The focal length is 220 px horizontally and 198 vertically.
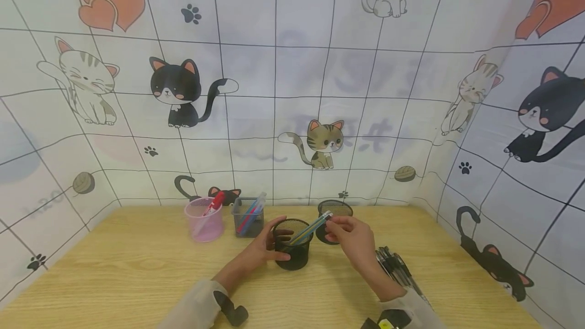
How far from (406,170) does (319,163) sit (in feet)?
0.895

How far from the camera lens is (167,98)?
19.38 inches

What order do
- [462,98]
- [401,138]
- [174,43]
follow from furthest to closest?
[401,138] → [462,98] → [174,43]

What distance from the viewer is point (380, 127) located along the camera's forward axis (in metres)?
0.615

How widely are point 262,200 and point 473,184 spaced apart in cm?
50.2

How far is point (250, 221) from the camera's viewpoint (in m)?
0.581

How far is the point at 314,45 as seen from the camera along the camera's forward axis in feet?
1.559

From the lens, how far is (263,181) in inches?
26.46

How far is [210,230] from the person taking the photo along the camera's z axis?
57.7 cm

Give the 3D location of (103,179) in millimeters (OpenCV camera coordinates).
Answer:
(-521, 44, 608)

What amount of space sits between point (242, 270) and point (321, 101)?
473mm

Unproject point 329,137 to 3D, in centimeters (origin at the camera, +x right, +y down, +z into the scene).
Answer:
(11.2, -8.8, 60.7)

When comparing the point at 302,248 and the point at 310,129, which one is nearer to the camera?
the point at 302,248

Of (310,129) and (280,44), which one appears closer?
(280,44)

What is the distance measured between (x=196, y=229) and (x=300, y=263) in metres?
0.282

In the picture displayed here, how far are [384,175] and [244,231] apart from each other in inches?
18.15

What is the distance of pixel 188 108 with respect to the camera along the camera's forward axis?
0.515 m

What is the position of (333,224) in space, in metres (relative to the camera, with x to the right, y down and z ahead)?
(0.090, 0.134, 0.444)

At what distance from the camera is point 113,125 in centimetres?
51.7

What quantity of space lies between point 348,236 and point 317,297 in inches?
6.56

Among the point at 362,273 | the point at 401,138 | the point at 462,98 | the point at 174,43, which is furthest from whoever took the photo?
the point at 401,138

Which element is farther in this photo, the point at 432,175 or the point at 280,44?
the point at 432,175

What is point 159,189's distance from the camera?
644 millimetres
